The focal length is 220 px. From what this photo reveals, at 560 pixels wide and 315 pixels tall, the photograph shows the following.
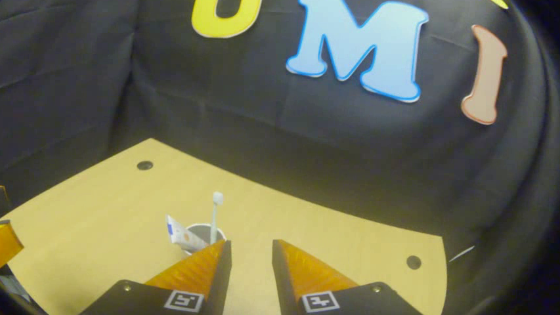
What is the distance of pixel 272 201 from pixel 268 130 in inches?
9.48

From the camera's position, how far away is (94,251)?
0.967 ft

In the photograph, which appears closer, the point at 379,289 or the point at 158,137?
the point at 379,289

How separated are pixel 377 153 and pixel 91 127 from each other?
3.557ft

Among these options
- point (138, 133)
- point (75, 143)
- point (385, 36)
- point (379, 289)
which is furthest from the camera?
point (138, 133)

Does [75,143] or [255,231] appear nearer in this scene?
[255,231]

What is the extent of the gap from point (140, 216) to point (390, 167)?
0.68 meters

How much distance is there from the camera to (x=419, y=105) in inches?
17.15

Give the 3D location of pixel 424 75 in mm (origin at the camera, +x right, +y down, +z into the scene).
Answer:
(370, -221, 397)

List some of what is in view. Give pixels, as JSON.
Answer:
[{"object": "toothbrush", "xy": [215, 212]}]

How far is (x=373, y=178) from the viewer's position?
0.57m

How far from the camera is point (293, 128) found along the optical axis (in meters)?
0.59

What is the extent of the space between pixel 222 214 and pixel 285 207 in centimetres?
18.2

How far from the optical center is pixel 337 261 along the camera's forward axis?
455 mm

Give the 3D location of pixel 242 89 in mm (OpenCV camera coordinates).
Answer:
(-110, -233, 598)

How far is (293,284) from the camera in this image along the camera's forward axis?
0.09 metres

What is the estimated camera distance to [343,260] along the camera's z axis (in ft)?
1.51

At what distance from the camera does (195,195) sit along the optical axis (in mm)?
551
